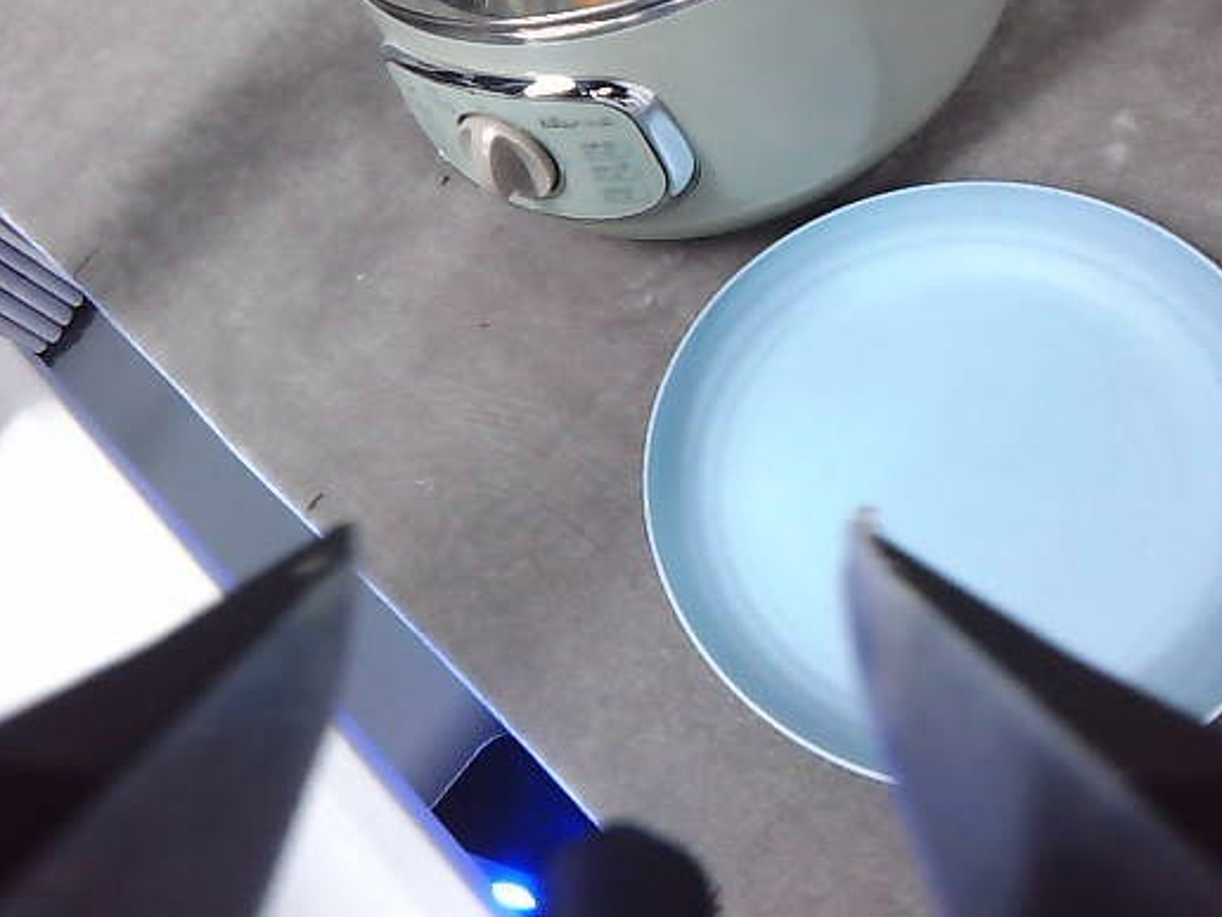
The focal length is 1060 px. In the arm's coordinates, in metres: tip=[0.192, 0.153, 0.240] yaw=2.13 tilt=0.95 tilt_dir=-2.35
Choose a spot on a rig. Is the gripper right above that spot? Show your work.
Rig: pixel (114, 565)
Where the gripper would land: (828, 815)
Offset right in the image ≈ -0.294 m
Offset up in the image ≈ 0.109 m
Image right, in the arm's axes = (cos(yaw), sin(yaw)) = (cos(2.13), sin(2.13)) = (-0.531, 0.848)
Image up, in the arm's axes = (-sin(yaw), cos(yaw)) = (-0.848, -0.531)
Move = offset right * image right + offset up * image up = -0.294 * (-0.531, 0.848) + 0.109 * (-0.848, -0.531) = (0.064, -0.307) m
New position = tip + move = (0.192, 0.153) + (0.064, -0.307) = (0.256, -0.154) m
Length of the move = sqrt(0.064^2 + (-0.307)^2) = 0.314 m
Lined up (within 0.02 m)? 0.314 >= 0.02, so no
